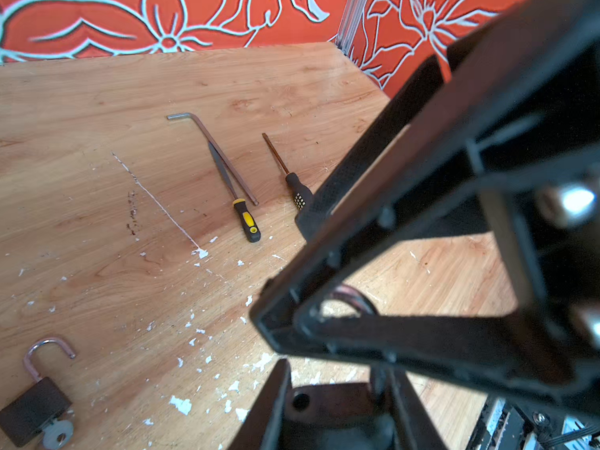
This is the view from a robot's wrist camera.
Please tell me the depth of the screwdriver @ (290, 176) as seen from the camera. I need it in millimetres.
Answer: The camera is 406 millimetres from the screwdriver @ (290, 176).
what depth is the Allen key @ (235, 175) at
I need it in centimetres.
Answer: 39.9 centimetres or so.
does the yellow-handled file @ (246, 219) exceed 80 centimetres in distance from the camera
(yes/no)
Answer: No.
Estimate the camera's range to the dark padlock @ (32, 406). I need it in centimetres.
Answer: The camera is 23.4 centimetres from the dark padlock @ (32, 406).
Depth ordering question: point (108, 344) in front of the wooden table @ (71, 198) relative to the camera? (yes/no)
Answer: Yes.
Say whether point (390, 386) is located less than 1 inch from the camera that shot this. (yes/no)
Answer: No.
